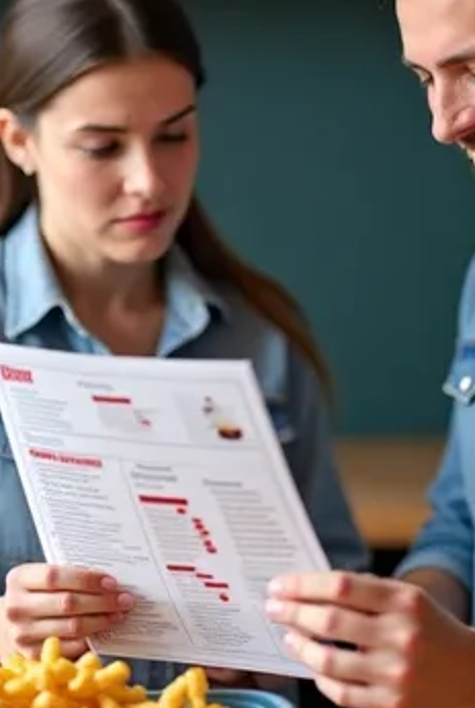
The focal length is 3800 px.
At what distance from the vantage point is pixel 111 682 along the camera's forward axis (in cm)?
294

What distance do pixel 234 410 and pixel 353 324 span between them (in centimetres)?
429

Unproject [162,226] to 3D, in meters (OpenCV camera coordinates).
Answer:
(-0.09, -0.15, 4.35)

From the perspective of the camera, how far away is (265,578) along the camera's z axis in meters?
3.18

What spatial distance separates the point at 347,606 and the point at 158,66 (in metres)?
1.55

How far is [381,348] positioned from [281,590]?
14.2 ft

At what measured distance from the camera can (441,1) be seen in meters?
3.75

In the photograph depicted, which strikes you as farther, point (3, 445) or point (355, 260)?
point (355, 260)

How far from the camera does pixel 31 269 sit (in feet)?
14.6

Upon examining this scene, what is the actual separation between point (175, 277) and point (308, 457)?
286 mm

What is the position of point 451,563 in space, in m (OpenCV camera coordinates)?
(0.24, 0.24, 4.27)

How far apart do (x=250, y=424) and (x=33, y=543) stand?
142 centimetres

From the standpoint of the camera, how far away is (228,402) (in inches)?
115

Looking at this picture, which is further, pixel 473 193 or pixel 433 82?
pixel 473 193

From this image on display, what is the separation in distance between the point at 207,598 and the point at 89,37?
120cm

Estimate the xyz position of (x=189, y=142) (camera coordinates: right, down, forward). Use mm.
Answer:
(-56, -247, 4422)

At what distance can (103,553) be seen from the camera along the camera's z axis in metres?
3.35

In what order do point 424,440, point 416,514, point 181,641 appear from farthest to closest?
point 424,440 > point 416,514 > point 181,641

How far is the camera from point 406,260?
23.6 ft

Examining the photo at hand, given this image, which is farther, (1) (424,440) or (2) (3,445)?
(1) (424,440)

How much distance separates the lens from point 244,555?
124 inches

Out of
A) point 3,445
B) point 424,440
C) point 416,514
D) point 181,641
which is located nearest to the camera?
point 181,641

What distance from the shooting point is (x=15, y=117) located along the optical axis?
4.49 m
